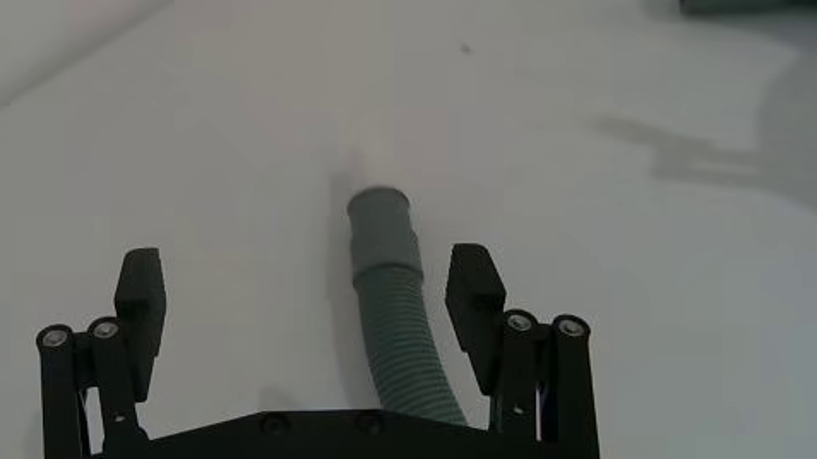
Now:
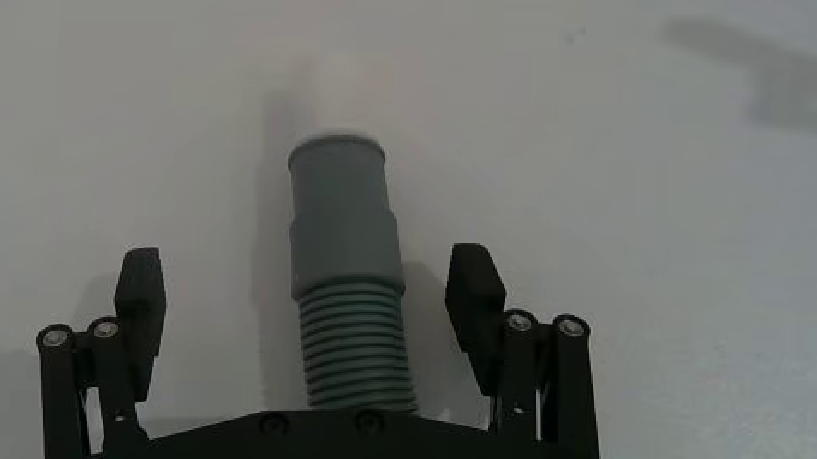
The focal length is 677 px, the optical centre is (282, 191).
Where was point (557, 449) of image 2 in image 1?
on the gripper
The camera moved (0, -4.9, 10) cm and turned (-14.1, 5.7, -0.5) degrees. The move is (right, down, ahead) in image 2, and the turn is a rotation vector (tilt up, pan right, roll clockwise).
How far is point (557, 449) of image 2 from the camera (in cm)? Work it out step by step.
Match in image 1: it moves with the camera, so can't triangulate
Depth ≈ 10.4 cm
